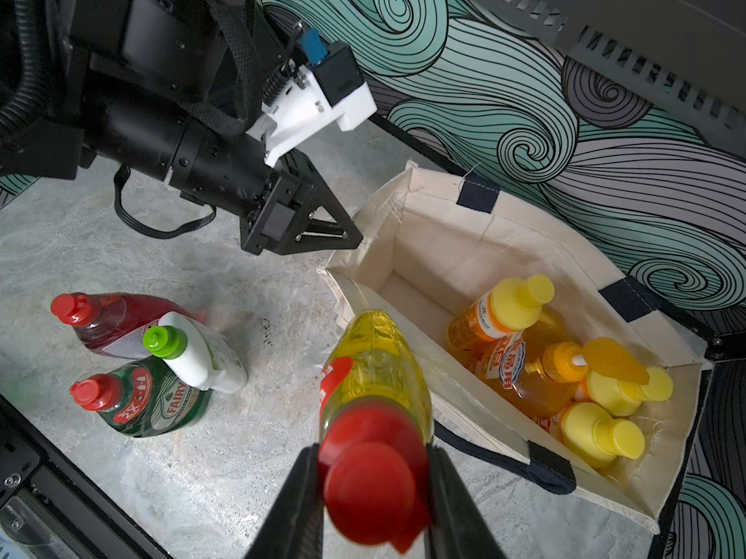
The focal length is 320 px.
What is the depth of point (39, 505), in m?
0.42
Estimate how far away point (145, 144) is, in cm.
20.0
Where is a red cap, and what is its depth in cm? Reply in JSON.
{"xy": [96, 391], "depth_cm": 28.4}
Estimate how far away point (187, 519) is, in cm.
42.9
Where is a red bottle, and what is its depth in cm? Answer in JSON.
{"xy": [109, 320], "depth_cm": 33.1}
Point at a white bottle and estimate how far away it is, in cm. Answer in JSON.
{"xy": [195, 350], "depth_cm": 35.2}
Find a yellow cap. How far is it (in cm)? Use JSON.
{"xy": [519, 296], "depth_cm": 32.3}
